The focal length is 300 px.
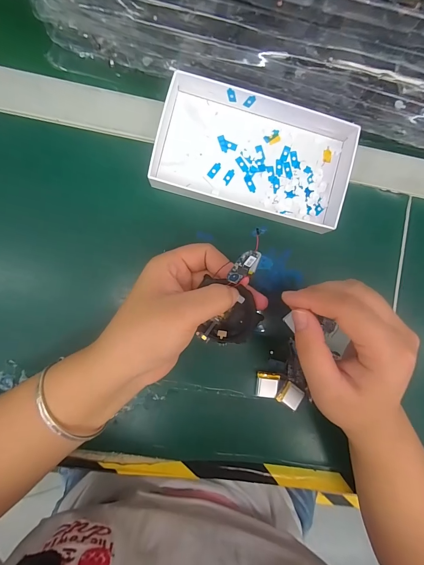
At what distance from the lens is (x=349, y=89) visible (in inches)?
10.17

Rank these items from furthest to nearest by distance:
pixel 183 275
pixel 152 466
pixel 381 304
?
pixel 152 466 > pixel 183 275 > pixel 381 304

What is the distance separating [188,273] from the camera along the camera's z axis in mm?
224

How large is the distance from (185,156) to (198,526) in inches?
13.33

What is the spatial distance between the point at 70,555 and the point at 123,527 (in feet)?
0.178

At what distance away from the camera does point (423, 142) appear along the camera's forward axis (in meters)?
0.292

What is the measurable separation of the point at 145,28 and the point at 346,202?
0.767 ft

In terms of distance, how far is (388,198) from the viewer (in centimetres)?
29.7

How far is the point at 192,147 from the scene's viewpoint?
281 mm

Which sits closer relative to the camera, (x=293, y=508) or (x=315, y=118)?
(x=315, y=118)

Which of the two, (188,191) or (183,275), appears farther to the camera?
(188,191)

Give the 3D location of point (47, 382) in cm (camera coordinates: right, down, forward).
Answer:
(-11.1, 6.8, 19.9)

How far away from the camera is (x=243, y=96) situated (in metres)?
0.272

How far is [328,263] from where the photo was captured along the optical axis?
295mm

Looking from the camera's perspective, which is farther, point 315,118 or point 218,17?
point 315,118

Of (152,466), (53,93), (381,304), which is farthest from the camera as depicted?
(53,93)

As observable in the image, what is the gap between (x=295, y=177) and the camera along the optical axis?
0.945 feet

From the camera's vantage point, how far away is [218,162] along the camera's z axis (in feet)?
0.930

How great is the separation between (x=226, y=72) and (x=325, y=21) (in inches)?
3.40

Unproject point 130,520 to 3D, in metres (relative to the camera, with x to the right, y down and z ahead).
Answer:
(-0.071, 0.206, 0.255)

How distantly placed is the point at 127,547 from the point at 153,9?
1.356 ft

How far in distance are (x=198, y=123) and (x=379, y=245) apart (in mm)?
215

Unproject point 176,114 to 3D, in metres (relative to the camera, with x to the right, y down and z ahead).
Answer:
(-0.034, -0.158, 0.277)
